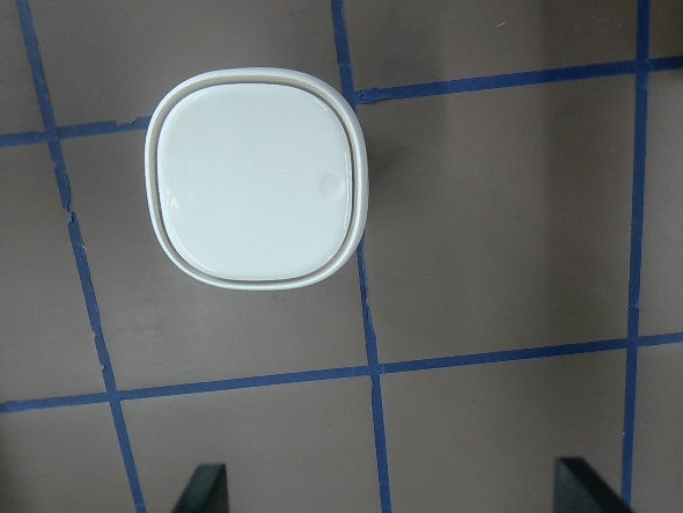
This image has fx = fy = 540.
alignment move for the lid?
a) 0.065m left, 0.118m up
b) 0.065m right, 0.118m up
c) 0.065m right, 0.118m down
d) 0.065m left, 0.118m down
-> a) 0.065m left, 0.118m up
Question for the scene: gripper goes 0.3m ahead in its facing direction — is the lid still beyond it?
a) No
b) Yes
-> a) No
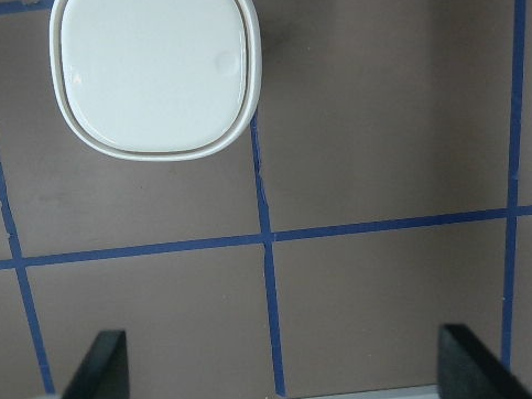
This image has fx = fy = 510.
alignment move for the lid?
a) 0.064m right, 0.103m up
b) 0.064m left, 0.103m down
c) 0.064m left, 0.103m up
d) 0.064m right, 0.103m down
-> c) 0.064m left, 0.103m up
Question for the scene: gripper goes 0.26m ahead in its facing direction — is the lid still beyond it?
a) Yes
b) No
-> b) No
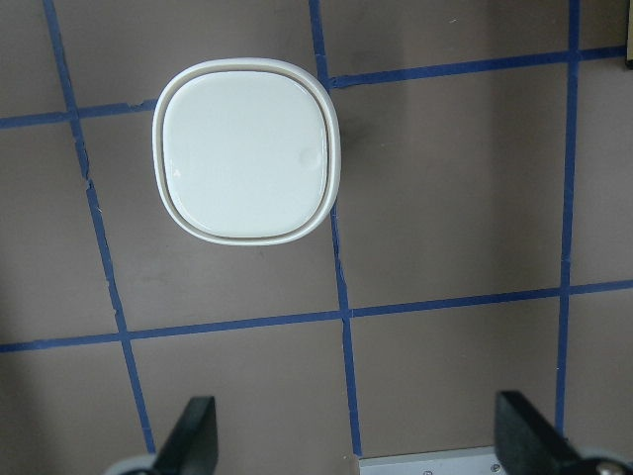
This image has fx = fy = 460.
alignment move for the lid?
a) 0.062m right, 0.105m down
b) 0.062m left, 0.105m up
c) 0.062m left, 0.105m down
d) 0.062m right, 0.105m up
-> b) 0.062m left, 0.105m up
Question for the scene: gripper goes 0.34m ahead in its facing direction — is the lid still beyond it?
a) No
b) Yes
-> a) No
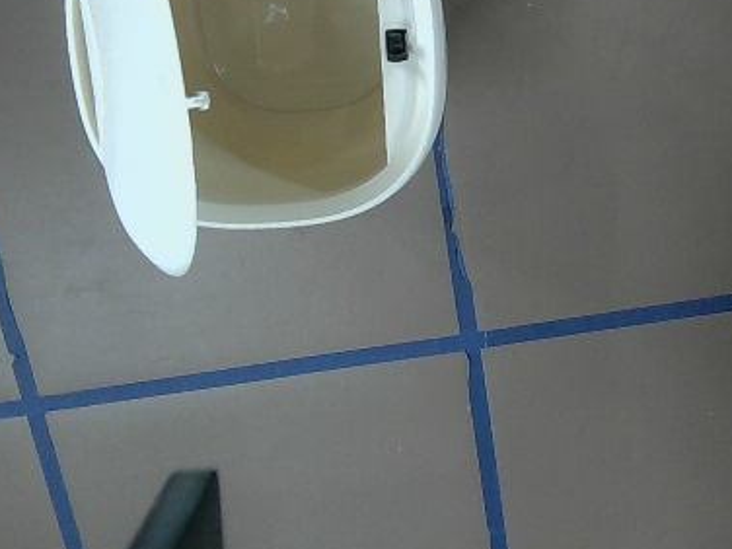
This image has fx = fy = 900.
alignment move for the lid?
a) 0.101m left, 0.092m up
b) 0.101m right, 0.092m down
c) 0.101m right, 0.092m up
d) 0.101m left, 0.092m down
-> a) 0.101m left, 0.092m up
Question for the scene: gripper goes 0.05m ahead in its facing direction — is the lid still beyond it?
a) Yes
b) No
-> a) Yes
